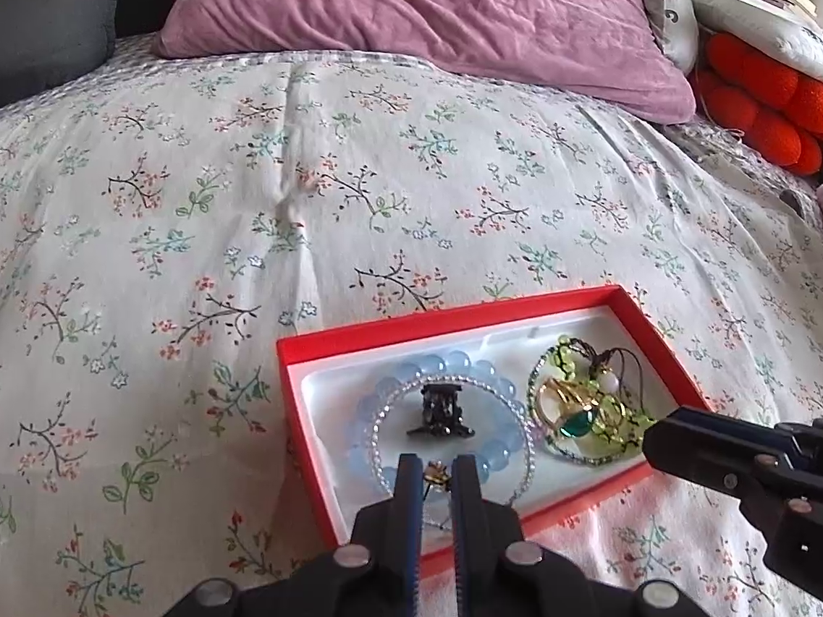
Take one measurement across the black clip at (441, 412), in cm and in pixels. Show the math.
Physical size ~ 2.0 cm
Opposite edges: (441, 437), (442, 383)
Size in the image = sqrt((442 - 441)**2 + (437 - 383)**2) = 54 px
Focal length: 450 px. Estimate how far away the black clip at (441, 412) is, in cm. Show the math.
Depth = focal length * physical size / size in the image = 450 * 2.0 / 54 = 16.7 cm
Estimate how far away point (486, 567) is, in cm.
7.8
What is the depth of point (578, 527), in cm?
19.3
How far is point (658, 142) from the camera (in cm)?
44.0
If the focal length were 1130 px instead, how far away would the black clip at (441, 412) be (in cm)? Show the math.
Depth = focal length * physical size / size in the image = 1130 * 2.0 / 54 = 41.9 cm
